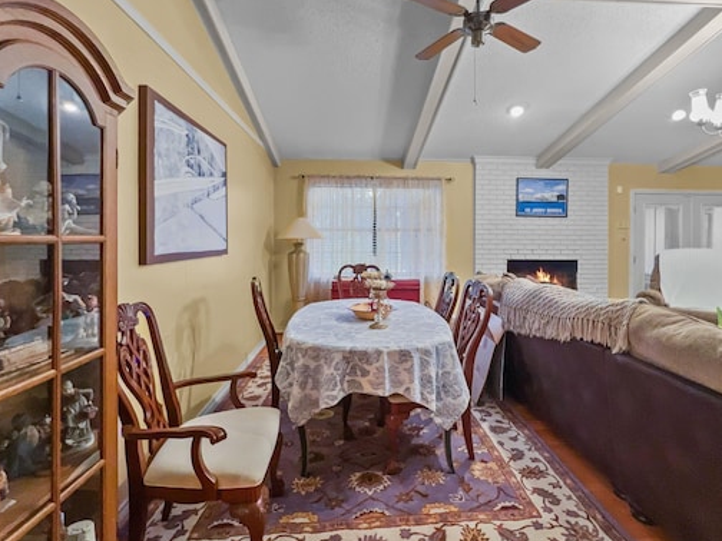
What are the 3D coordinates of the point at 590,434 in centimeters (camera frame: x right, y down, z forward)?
(118, 83, 207)

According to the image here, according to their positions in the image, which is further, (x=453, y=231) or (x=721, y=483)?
(x=453, y=231)

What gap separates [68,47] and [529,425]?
286 centimetres

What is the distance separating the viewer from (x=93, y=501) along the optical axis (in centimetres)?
115

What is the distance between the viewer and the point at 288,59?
3367 millimetres

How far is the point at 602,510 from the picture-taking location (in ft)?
5.87

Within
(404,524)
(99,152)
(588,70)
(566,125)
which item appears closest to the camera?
(99,152)

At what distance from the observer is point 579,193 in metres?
5.55

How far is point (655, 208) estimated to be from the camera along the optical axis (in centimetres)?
568

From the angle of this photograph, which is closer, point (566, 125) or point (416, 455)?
point (416, 455)

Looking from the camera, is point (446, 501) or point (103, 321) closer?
point (103, 321)

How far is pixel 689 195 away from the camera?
5652 millimetres

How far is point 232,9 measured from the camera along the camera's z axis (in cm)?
280

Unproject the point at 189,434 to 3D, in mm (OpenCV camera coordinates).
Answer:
(-546, 526, 1363)

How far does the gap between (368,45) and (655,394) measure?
9.73 ft

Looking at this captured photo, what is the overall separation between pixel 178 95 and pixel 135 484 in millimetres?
2005

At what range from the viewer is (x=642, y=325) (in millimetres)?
1703

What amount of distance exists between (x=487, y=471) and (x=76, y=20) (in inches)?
93.4

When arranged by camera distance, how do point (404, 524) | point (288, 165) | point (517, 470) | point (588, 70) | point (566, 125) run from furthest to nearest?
point (288, 165) > point (566, 125) > point (588, 70) > point (517, 470) > point (404, 524)

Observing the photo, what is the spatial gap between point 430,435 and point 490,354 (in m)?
0.74

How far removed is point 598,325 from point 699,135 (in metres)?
4.53

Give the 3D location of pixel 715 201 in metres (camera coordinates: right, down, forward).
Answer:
(5.10, -1.00, 5.65)

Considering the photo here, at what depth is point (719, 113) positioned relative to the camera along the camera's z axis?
10.00 ft
